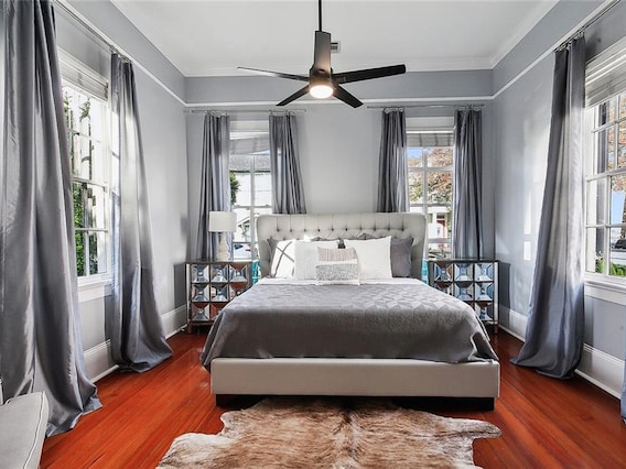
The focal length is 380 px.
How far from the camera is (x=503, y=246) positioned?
4281mm

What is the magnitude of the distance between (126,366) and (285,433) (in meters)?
1.76

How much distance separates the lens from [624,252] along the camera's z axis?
8.81 ft

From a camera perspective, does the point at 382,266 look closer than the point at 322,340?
No

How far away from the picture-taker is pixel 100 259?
10.5 ft

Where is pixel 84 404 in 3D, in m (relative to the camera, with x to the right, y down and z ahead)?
(-1.46, 1.09, 2.44)

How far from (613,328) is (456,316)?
1214 mm

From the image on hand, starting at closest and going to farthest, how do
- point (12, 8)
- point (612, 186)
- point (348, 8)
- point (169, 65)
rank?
point (12, 8) → point (612, 186) → point (348, 8) → point (169, 65)

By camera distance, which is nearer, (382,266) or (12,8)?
(12,8)

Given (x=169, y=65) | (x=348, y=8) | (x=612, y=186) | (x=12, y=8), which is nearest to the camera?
(x=12, y=8)

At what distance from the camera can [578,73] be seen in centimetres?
278

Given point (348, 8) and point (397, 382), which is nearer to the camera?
point (397, 382)

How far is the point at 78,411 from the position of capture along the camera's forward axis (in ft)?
7.62

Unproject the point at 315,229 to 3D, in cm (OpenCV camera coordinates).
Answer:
(4, -6, 444)

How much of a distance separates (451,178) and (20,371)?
14.3 ft

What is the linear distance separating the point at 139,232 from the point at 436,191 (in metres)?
3.36

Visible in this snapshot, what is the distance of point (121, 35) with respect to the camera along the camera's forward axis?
10.9 ft

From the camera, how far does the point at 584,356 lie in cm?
283

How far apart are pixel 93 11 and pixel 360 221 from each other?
3.12m

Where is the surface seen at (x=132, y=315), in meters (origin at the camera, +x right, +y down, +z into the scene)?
(-1.48, 0.67, 3.14)

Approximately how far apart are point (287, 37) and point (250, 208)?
6.53 ft

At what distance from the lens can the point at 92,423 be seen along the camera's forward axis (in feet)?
7.48

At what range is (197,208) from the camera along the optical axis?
4719 mm
